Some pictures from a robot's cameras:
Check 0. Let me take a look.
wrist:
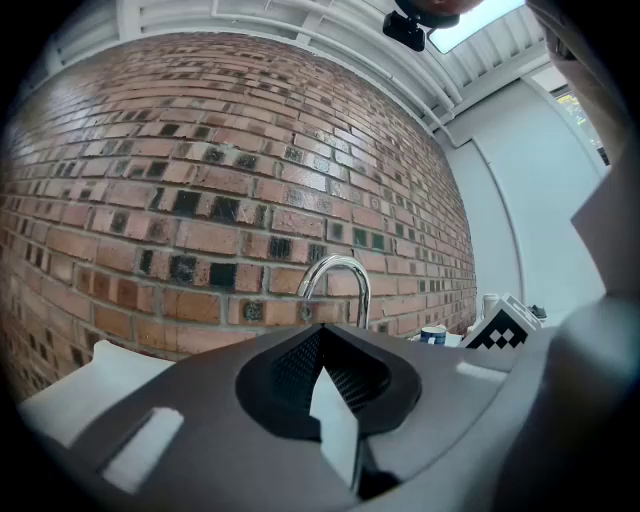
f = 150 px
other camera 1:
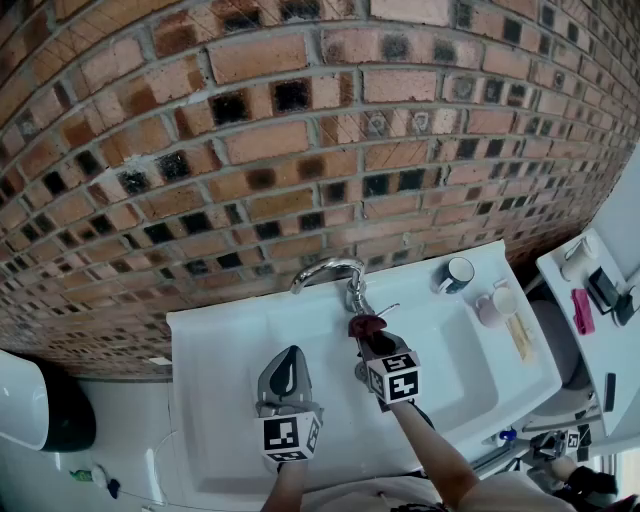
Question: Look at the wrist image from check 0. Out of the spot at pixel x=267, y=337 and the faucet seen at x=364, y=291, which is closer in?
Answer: The spot at pixel x=267, y=337.

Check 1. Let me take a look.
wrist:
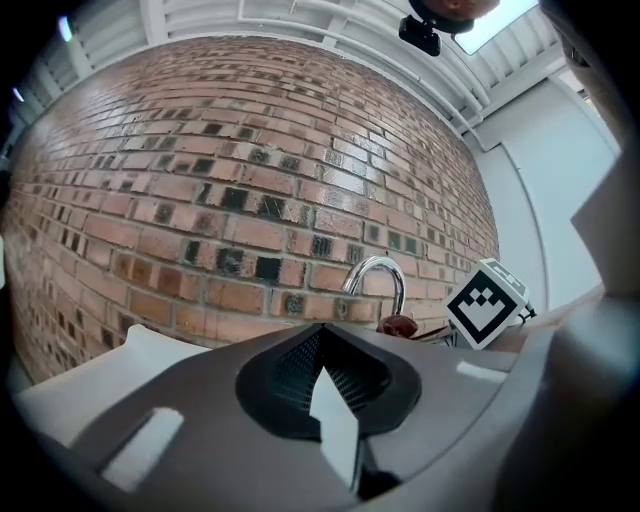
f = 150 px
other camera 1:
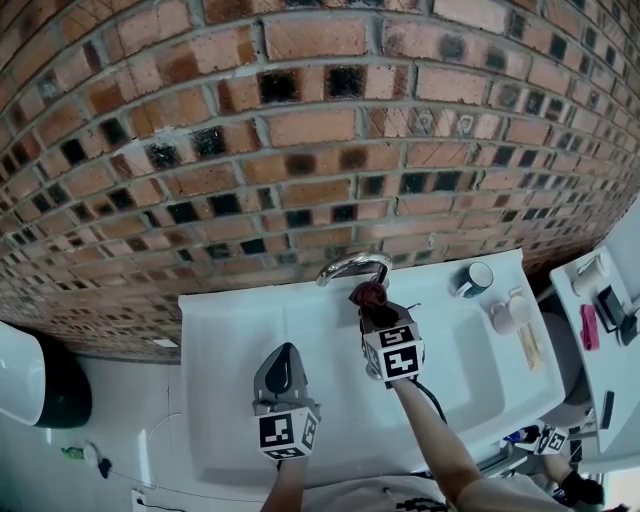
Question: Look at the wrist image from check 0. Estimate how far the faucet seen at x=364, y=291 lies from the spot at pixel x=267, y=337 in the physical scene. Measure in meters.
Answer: About 0.217 meters.

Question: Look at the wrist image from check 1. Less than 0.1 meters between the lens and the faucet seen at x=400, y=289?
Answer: No.

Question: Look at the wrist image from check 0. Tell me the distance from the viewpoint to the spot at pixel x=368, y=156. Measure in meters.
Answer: About 0.463 meters.

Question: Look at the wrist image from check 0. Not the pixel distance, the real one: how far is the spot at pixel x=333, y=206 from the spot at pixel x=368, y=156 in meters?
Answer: About 0.285 meters.

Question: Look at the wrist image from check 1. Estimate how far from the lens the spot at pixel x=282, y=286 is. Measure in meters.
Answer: About 0.274 meters.

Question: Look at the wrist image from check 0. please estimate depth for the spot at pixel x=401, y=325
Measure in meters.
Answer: About 0.409 meters.

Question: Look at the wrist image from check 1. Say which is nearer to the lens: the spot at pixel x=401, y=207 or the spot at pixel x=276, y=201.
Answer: The spot at pixel x=276, y=201.

